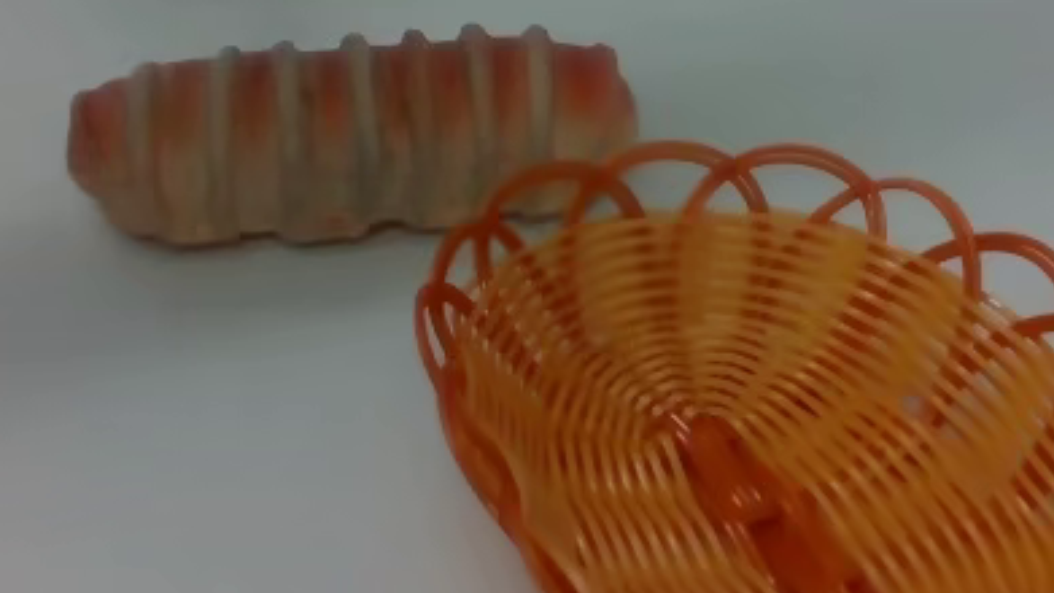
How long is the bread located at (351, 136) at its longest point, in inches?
It measures roughly 5.7 inches.

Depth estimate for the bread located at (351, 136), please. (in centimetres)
Maybe 40.3 centimetres.

